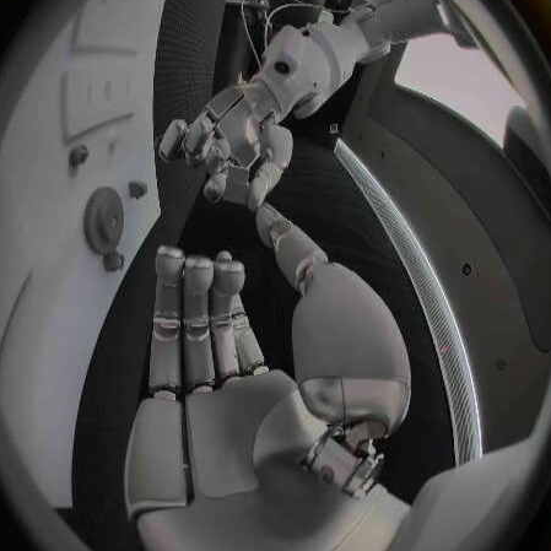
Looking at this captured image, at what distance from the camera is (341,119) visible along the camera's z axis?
199.7cm

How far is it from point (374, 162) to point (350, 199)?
611 millimetres

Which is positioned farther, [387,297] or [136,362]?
[387,297]

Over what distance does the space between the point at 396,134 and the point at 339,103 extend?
1.04 meters

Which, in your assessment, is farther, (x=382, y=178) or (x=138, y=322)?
(x=382, y=178)

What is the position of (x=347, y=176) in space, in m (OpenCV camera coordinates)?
(0.961, -1.048, 1.917)

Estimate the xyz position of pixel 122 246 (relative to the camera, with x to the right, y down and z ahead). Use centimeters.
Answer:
(-20.7, -3.3, 16.3)

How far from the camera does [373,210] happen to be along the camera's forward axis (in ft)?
5.39

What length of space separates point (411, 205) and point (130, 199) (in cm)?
192.6

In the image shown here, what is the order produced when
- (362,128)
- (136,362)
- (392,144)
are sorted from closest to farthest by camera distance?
(136,362)
(392,144)
(362,128)

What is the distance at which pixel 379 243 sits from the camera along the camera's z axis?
1.35 meters

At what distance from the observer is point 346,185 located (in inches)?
68.01

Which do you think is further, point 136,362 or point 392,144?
point 392,144

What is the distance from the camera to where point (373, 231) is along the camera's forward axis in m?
1.42

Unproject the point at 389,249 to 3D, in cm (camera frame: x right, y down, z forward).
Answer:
(109.1, -19.8, 135.9)

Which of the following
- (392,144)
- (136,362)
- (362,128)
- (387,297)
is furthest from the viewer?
(362,128)

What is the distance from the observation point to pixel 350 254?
1143 millimetres

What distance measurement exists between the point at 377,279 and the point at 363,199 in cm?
98.3

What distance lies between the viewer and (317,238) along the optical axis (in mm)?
1117

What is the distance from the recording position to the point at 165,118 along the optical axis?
207mm

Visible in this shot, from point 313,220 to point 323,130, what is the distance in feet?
5.94

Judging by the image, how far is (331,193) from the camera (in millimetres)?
1519

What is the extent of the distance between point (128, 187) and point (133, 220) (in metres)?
0.04
